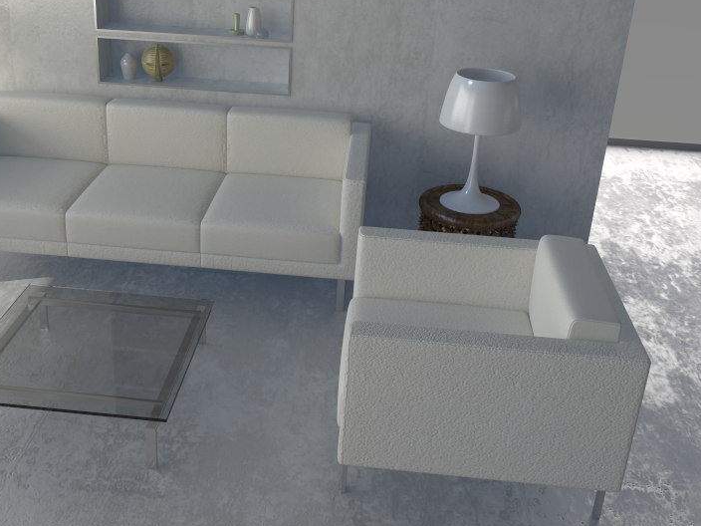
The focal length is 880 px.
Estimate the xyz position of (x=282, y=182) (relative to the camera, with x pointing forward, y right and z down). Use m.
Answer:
(3.98, -0.31, -0.36)

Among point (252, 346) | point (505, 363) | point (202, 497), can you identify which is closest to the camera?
point (505, 363)

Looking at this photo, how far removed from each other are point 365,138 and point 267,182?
48 cm

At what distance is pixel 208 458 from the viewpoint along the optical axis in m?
2.79

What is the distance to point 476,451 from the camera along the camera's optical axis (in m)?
2.52

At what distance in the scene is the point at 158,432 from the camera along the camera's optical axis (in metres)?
2.89

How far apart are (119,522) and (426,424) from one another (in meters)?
0.92

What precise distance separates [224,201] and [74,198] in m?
0.64

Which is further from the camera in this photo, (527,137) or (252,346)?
(527,137)

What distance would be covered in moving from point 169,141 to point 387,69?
107cm

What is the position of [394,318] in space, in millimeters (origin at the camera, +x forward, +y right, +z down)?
(2911, 144, 180)

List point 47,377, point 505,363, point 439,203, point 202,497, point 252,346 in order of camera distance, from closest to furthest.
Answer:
point 505,363
point 202,497
point 47,377
point 252,346
point 439,203

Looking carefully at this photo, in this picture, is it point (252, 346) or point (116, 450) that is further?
point (252, 346)

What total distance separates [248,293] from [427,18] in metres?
1.47

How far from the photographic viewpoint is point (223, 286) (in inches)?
152

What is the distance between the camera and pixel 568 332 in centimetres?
245

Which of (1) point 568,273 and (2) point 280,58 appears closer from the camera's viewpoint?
(1) point 568,273

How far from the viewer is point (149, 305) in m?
3.27

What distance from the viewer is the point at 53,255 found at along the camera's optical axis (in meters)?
4.01

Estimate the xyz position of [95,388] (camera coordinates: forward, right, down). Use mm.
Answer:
(2767, -810, 397)

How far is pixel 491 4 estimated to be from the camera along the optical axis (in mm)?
3945

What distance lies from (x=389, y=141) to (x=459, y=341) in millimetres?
2016

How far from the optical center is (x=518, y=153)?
424 cm
